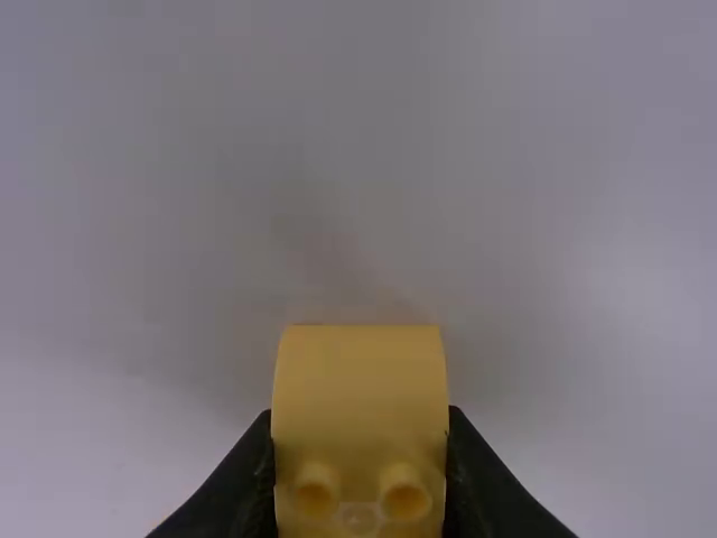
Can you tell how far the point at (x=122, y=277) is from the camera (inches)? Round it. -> 3 inches
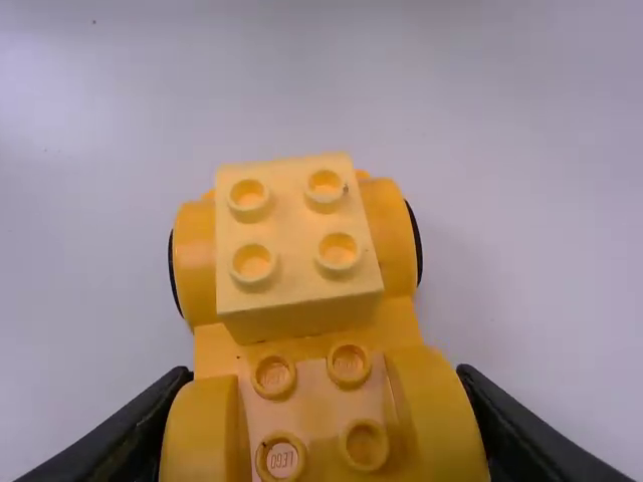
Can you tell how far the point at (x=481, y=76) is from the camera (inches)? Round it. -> 7 inches
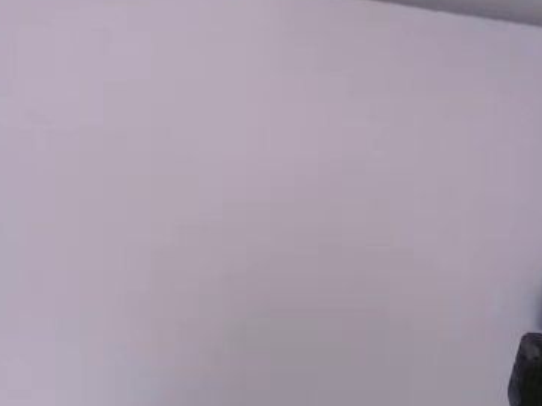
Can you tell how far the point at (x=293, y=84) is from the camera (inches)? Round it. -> 13 inches
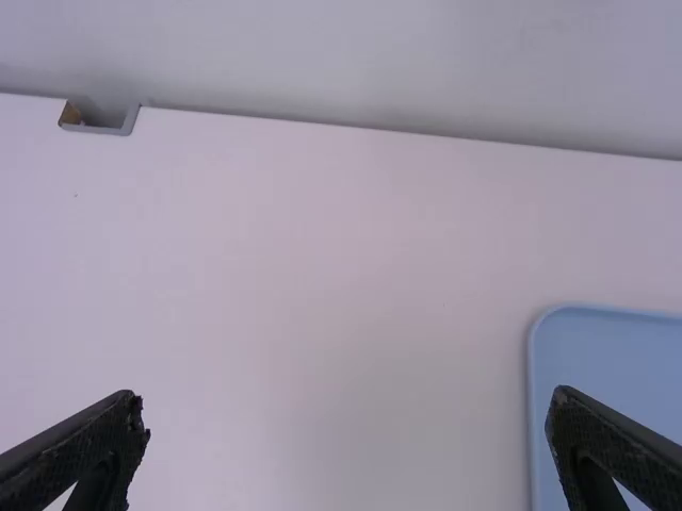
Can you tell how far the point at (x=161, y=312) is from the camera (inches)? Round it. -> 12 inches
